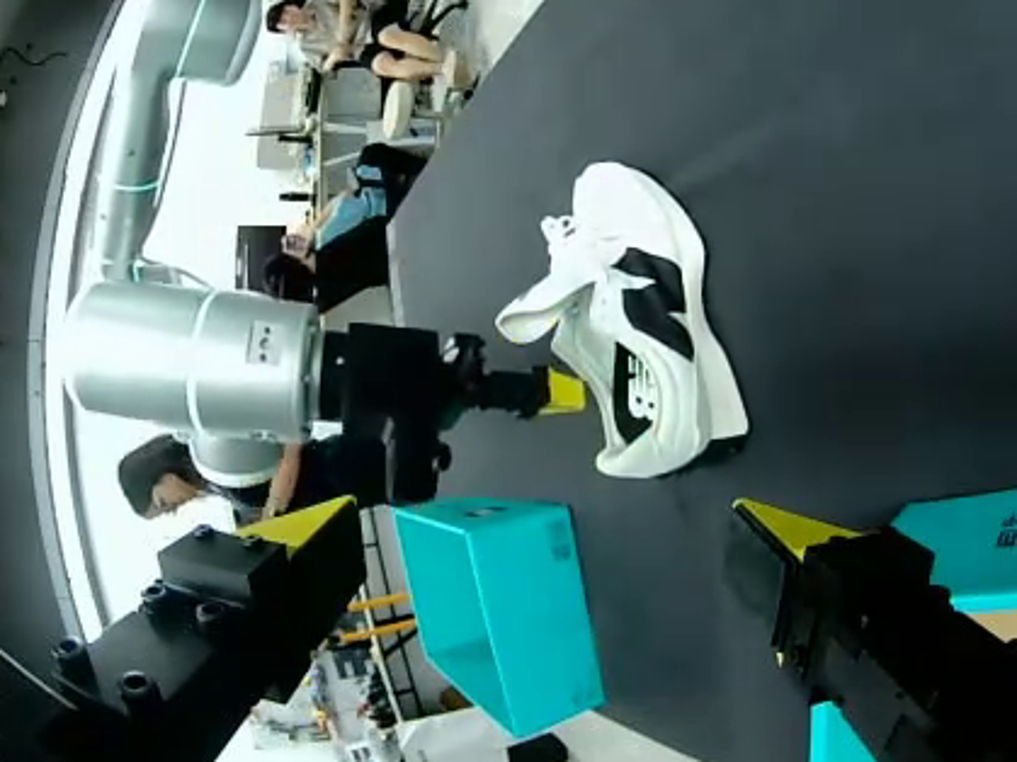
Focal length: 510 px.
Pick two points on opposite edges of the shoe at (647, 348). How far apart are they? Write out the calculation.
True size ≈ 23.8 cm
Edges: (554, 219), (714, 441)
Size in pixels = √((714 − 554)² + (441 − 219)²) = 274 px
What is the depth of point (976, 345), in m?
0.23
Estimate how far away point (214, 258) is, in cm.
288.9
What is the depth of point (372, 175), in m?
2.40
